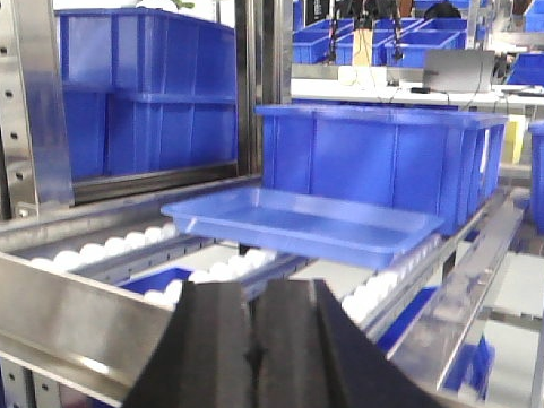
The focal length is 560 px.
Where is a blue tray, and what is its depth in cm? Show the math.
Position in the image: (307, 220)
Opposite edges: (169, 203), (419, 245)
Size in the image = sqrt((419 - 169)**2 + (245 - 203)**2) = 254 px
True size ~ 35.6 cm
Distance from the camera = focal length * true size / size in the image = 560 * 35.6 / 254 = 78.5 cm
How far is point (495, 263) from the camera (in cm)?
65.4
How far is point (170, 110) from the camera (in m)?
1.079
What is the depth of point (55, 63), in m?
0.694
